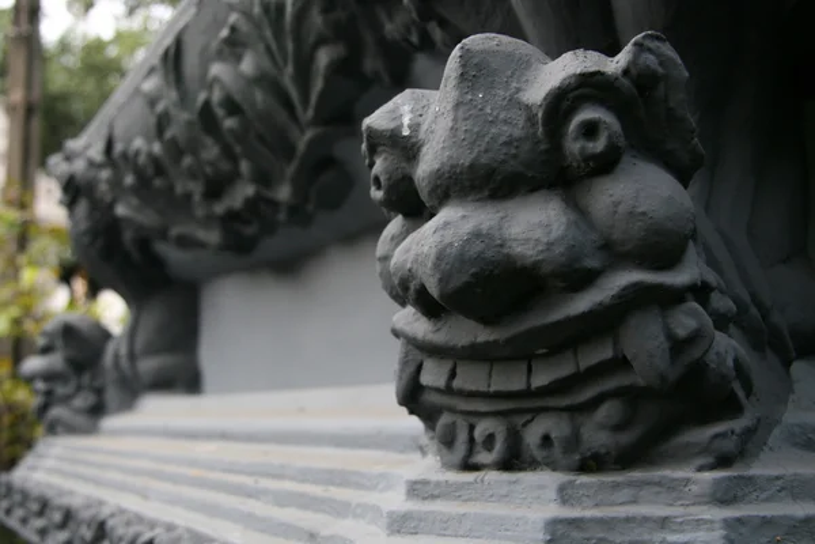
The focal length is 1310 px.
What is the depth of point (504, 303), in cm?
81.2
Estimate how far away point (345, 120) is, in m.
1.259
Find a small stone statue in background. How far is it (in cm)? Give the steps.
Position in the image: (68, 374)
Edge pixels: (64, 433), (72, 314)
Size in pixels = √((72 − 64)² + (433 − 314)²) = 119 px
True size ≈ 18.0 cm
Distance = focal length × true size ÷ size in pixels = 1310 × 18.0 ÷ 119 = 198.2 cm
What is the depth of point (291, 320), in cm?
154.2
